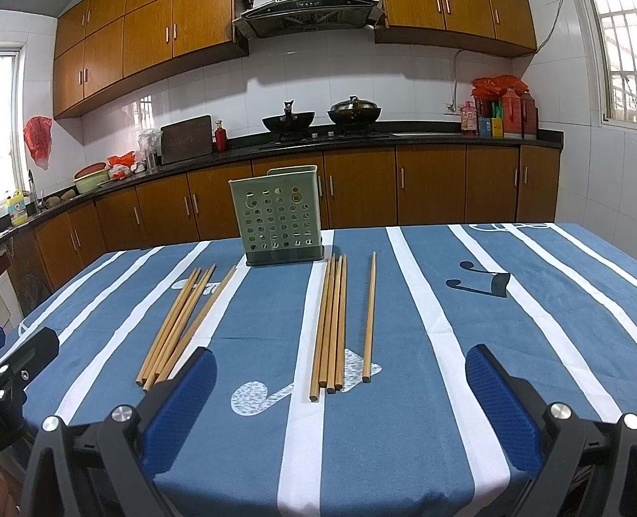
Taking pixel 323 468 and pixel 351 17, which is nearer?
pixel 323 468

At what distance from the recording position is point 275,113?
1.936 metres

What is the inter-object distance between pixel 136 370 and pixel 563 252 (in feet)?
2.270

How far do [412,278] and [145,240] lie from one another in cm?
180.2

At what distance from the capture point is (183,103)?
6.196 feet

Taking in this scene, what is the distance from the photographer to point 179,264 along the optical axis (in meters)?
0.537

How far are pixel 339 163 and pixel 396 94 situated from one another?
86.2cm

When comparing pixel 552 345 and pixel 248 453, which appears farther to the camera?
pixel 552 345

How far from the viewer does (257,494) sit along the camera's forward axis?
0.154 meters

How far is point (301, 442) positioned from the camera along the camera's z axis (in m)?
0.194

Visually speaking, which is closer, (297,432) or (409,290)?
(297,432)

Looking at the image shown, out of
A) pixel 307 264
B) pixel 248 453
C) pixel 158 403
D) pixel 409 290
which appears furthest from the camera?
pixel 307 264

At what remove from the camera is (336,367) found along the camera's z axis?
25.9 cm

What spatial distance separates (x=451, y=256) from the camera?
456mm

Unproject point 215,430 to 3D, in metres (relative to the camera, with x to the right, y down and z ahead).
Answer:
(-0.087, 0.139, 0.207)

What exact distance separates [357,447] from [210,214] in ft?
5.367

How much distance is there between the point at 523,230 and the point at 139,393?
0.714 m

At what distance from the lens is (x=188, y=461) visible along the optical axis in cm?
17.7

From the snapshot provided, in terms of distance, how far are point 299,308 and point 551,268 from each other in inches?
15.70

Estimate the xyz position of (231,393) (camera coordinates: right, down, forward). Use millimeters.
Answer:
(-81, 121, 245)

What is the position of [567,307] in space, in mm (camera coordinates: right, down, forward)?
(316, 61, 281)

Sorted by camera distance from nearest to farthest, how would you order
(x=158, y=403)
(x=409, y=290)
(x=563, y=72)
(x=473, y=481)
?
1. (x=158, y=403)
2. (x=473, y=481)
3. (x=409, y=290)
4. (x=563, y=72)

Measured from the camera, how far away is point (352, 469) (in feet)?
0.554
